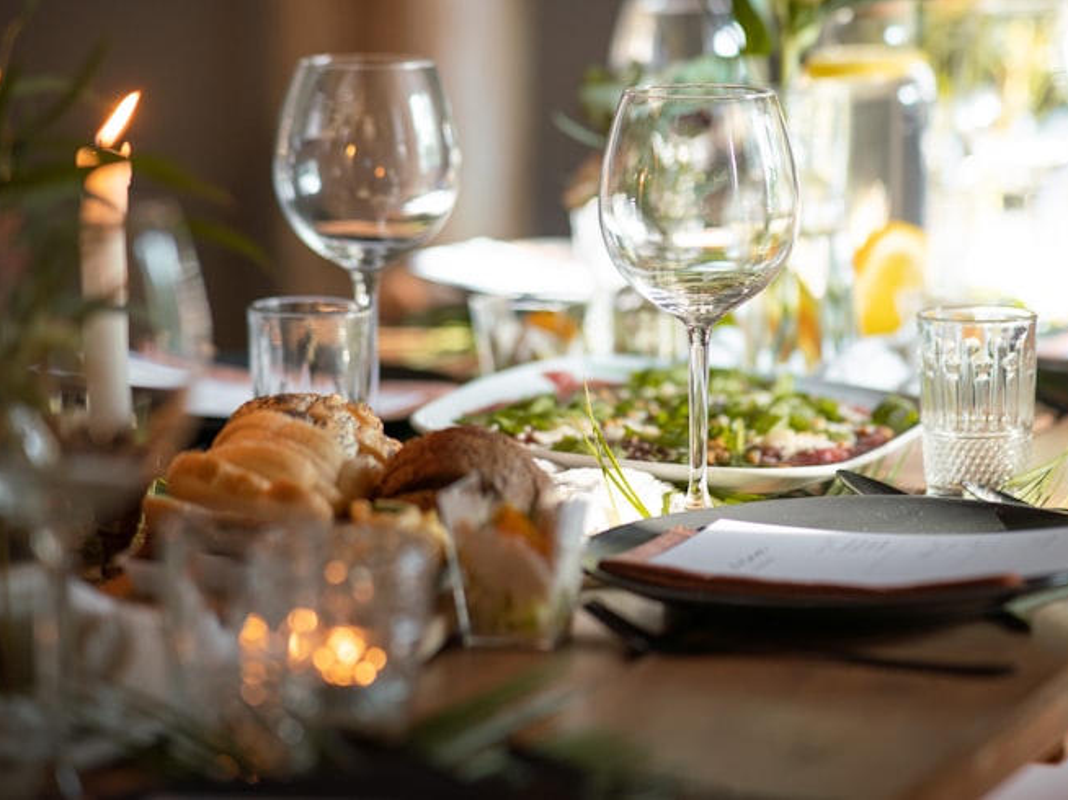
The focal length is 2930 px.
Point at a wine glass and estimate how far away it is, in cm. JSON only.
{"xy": [699, 216], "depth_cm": 145.4}
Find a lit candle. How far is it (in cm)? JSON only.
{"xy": [108, 276], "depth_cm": 118.8}
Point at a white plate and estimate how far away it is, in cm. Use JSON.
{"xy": [619, 371], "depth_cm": 184.0}
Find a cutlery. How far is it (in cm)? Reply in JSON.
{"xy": [818, 652], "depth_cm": 130.3}
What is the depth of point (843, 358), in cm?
199.0
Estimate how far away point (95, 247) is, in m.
1.186
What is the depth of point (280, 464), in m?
1.355
